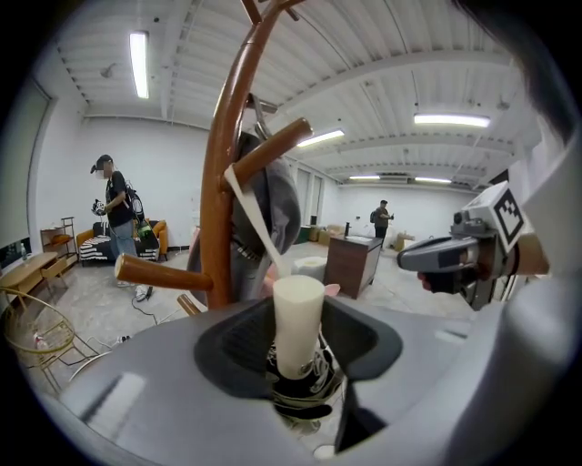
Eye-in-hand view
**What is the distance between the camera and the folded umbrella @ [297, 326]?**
7.9cm

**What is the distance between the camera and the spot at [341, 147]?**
310.5cm

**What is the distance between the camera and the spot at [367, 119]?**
193.0cm

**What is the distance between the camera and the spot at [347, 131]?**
246.4cm

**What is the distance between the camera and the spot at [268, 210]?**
13.9cm

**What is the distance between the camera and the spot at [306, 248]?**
362.5cm

